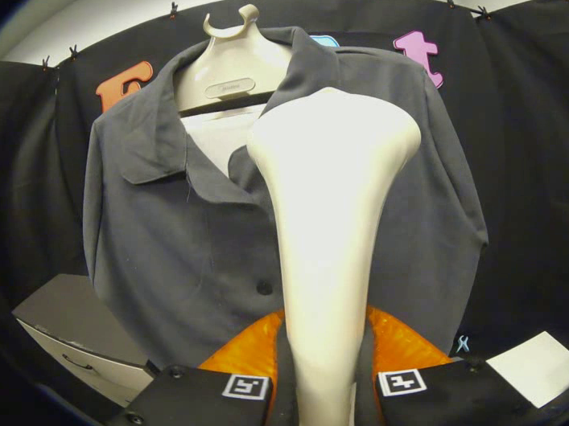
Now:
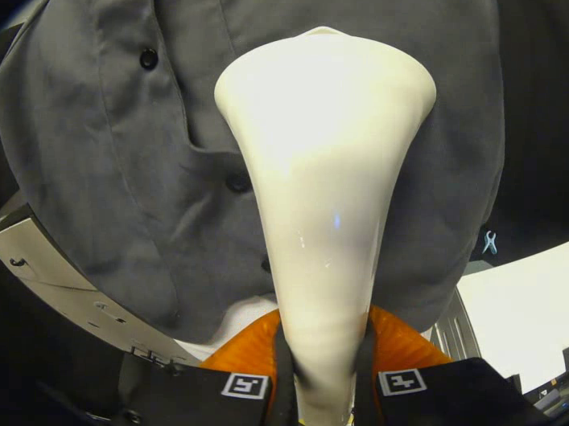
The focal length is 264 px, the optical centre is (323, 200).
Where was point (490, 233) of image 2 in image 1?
[463, 337]
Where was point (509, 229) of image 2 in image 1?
[481, 336]
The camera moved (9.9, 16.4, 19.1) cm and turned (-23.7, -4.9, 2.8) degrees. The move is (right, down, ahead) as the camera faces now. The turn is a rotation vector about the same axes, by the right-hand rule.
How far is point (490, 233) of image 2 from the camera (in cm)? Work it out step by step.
In image 1: (463, 337)
Lens distortion: too large to triangulate
Estimated depth: about 111.6 cm
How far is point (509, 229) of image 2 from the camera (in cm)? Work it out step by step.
In image 1: (481, 336)
Lens distortion: too large to triangulate
Estimated depth: about 104.1 cm
